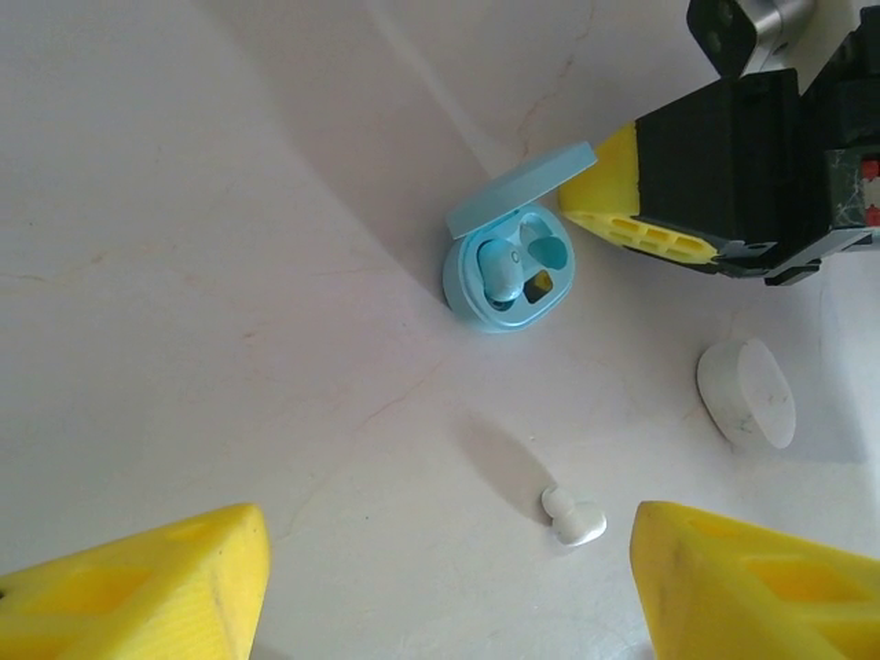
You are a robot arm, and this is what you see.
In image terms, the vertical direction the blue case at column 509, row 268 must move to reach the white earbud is down.
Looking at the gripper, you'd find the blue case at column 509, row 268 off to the right in this shot.
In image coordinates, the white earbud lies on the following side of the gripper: right.
